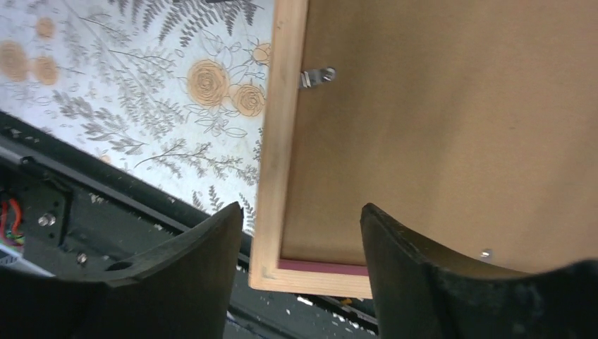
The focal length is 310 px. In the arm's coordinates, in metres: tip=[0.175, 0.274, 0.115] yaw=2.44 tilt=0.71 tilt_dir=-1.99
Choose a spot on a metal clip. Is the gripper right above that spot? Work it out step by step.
Metal clip: at (314, 77)
Where the gripper would land: (327, 175)
Offset right in the picture ≈ -0.010 m
Offset up in the picture ≈ 0.072 m
Picture right, in the arm's axes = (cos(yaw), sin(yaw)) = (cos(2.44), sin(2.44)) = (-0.764, 0.645)
Picture up, in the arm's axes = (-sin(yaw), cos(yaw)) = (-0.645, -0.764)
Move = offset right × picture right + offset up × picture up = -0.010 × (-0.764, 0.645) + 0.072 × (-0.645, -0.764) = (-0.039, -0.061) m
Goal = tip + move = (0.175, 0.274) + (-0.039, -0.061) = (0.136, 0.213) m
Length of the move = √((-0.039)² + (-0.061)²) = 0.072 m
Lined up (within 0.02 m)? 0.072 ≥ 0.02, so no
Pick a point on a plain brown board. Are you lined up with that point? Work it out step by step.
Plain brown board: at (447, 131)
Where the gripper would land: (327, 175)
Offset right in the picture ≈ 0.085 m
Offset up in the picture ≈ 0.034 m
Picture right, in the arm's axes = (cos(yaw), sin(yaw)) = (cos(2.44), sin(2.44)) = (-0.764, 0.645)
Picture up, in the arm's axes = (-sin(yaw), cos(yaw)) = (-0.645, -0.764)
Move = offset right × picture right + offset up × picture up = 0.085 × (-0.764, 0.645) + 0.034 × (-0.645, -0.764) = (-0.087, 0.029) m
Goal = tip + move = (0.175, 0.274) + (-0.087, 0.029) = (0.088, 0.303) m
Length of the move = √((-0.087)² + 0.029²) = 0.092 m
Lined up (within 0.02 m)? 0.092 ≥ 0.02, so no
